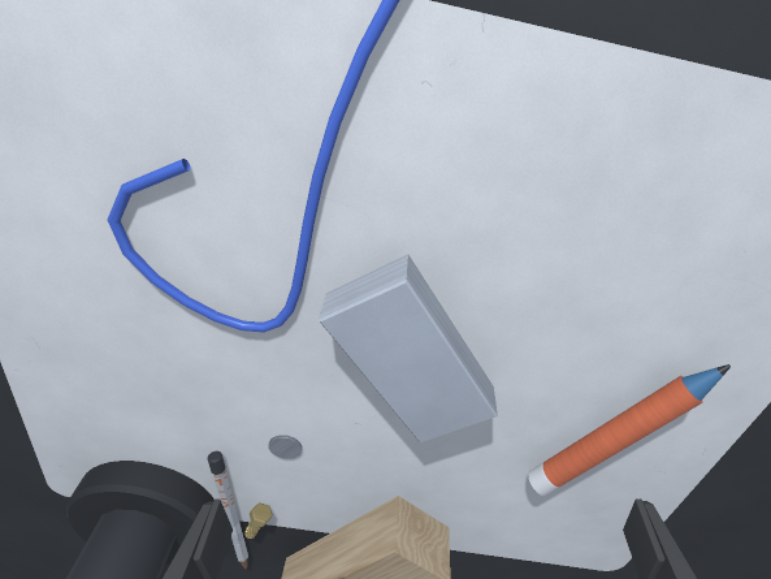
What advance is still needed to bring the fingertips level with the pencil at pixel column 229, row 504? In cm, please. Leave out the unit.
11.5
Compute the distance along the gripper's forward axis from the finger tips to the coin. In cm, please. Leave out the unit.
12.0
Determine how far the end effector tips are from the block at pixel column 410, row 350. In cm, please. Leave out the unit.
10.4
Which way should I jog the tool to line it up with the bolt, left or right?
left
Sideways move to line up with the coin, please. In cm, please. Leave out the unit. Count left as positive.
7.9
Distance of the marker at pixel column 624, row 430 from the gripper fingertips? In cm, please. Leave out the unit.
17.5
